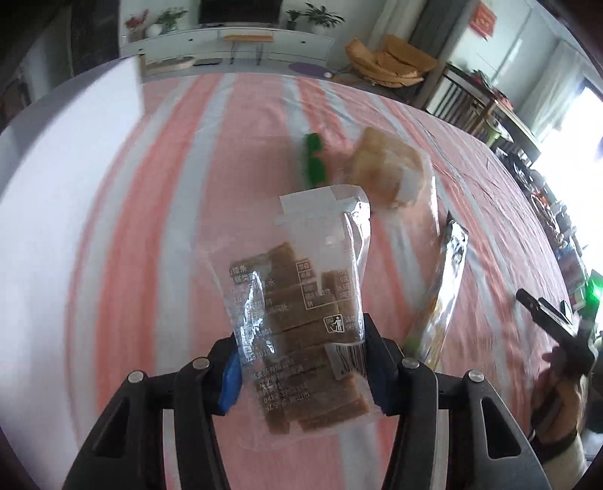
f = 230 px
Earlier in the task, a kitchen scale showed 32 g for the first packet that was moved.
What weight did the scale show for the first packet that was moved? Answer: The scale showed 32 g for the first packet.
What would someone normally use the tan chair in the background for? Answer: It is normally used for sitting and relaxing.
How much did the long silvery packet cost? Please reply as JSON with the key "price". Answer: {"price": "cannot tell from the photo"}
From this vantage point, how far off is pixel (383, 380)? Answer in a sentence. Answer: The camera's distance to pixel (383, 380) comes out to 7.1 cm.
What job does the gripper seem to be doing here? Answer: picking up a packaged item
Which one is more distant from the lens: pixel (411, 338) or the spot at (388, 169)? Answer in a sentence. Answer: Between pixel (411, 338) and the spot at (388, 169), the object deeper in the scene is the spot at (388, 169).
What's the distance from my viewpoint to the spot at (314, 158)? Answer in a sentence. Answer: Looking through the camera, the spot at (314, 158) is about 21.5 cm away.
Checking: how far is the long silvery snack stick at (441, 294) from my camera right now? Answer in a sentence. Answer: Relative to the camera, the long silvery snack stick at (441, 294) sits at a depth of 17.1 cm.
